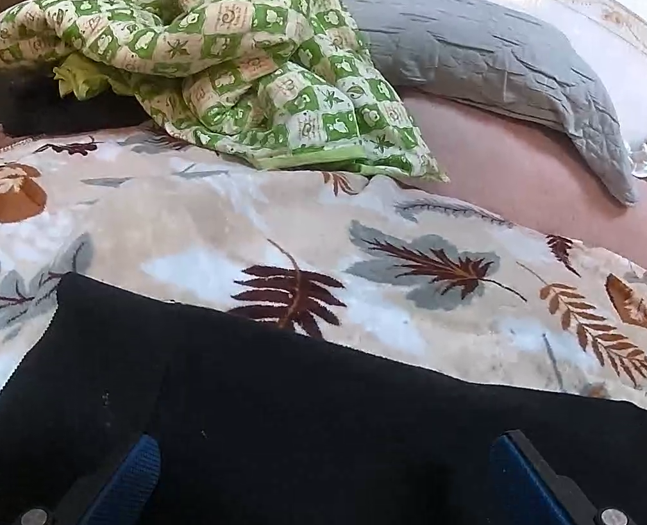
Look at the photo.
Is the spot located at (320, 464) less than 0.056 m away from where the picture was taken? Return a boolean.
false
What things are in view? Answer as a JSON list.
["black cloth", "leaf-print blanket", "green and white checked quilt", "grey pillow", "pink sheet", "gripper fingers"]
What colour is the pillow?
Grey
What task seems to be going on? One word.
Folding
